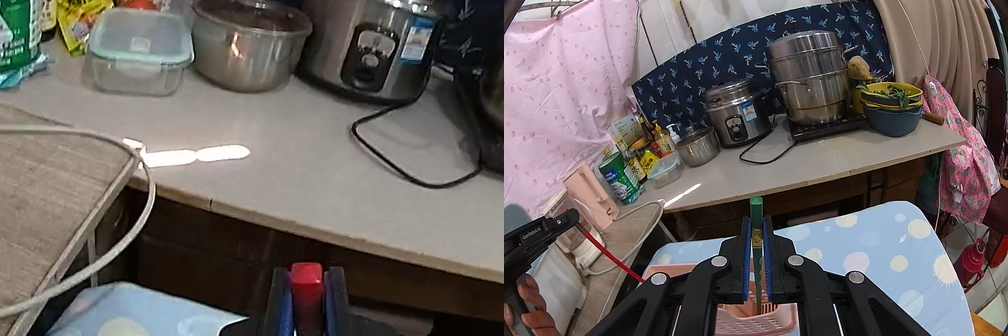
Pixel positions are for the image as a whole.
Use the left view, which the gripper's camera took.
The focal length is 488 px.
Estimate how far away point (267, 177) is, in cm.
56.8
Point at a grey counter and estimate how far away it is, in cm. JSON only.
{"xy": [307, 162], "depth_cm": 61.5}
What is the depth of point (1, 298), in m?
0.299
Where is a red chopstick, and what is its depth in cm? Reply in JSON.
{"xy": [307, 287], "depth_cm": 10.8}
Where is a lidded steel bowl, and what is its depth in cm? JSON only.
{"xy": [246, 36], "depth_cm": 66.9}
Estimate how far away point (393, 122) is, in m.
0.780
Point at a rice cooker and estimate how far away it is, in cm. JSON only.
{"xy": [371, 21], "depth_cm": 71.1}
